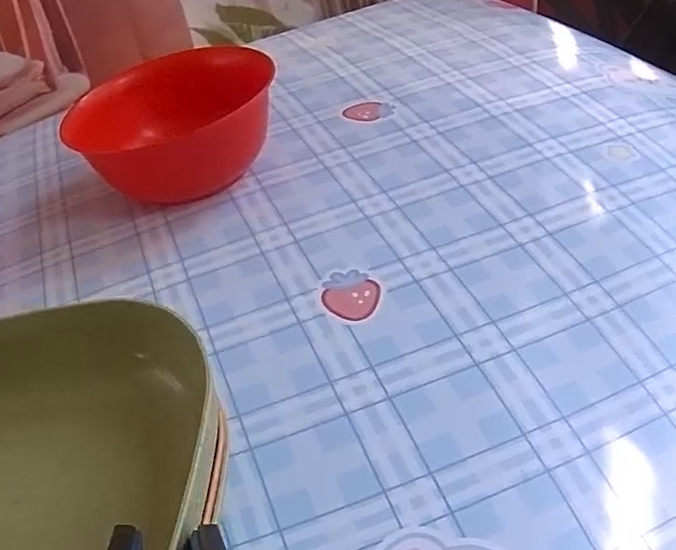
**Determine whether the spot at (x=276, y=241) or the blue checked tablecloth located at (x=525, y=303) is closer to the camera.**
The blue checked tablecloth located at (x=525, y=303).

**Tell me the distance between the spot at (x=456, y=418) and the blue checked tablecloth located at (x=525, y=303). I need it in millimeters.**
63 millimeters.

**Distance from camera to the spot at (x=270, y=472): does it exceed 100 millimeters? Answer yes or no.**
Yes.

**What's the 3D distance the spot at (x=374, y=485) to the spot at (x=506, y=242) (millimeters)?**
134 millimeters.

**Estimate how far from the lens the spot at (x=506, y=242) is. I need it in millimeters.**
306 millimeters.

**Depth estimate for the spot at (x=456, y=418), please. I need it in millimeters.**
236 millimeters.

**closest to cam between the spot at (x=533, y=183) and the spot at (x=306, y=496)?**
The spot at (x=306, y=496).

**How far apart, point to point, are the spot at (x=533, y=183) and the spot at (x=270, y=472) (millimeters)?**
197 millimeters.

